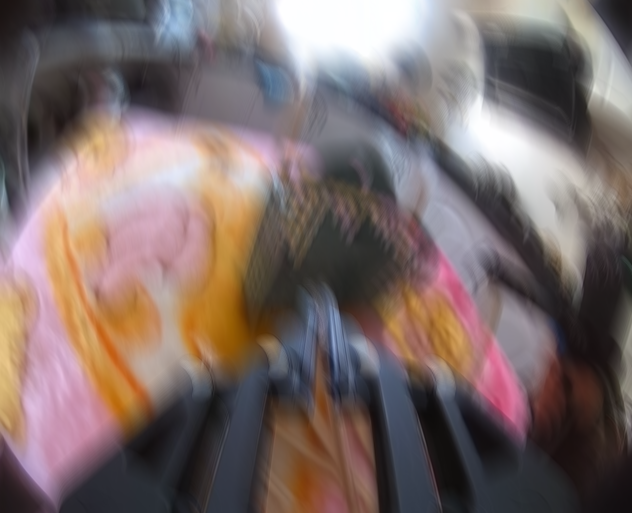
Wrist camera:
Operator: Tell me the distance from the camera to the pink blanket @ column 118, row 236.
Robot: 0.201m.
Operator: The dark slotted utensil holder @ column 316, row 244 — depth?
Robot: 0.167m.
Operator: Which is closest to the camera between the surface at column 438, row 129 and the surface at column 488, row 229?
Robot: The surface at column 488, row 229.
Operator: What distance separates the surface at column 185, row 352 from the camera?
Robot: 0.165m.
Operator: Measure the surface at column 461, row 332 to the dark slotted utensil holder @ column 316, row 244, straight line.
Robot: 0.350m.
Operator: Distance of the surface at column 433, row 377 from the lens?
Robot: 0.063m.
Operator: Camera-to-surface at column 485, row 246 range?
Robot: 0.618m.
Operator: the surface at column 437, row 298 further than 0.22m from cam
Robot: Yes.
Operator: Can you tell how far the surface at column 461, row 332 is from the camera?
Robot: 0.357m.
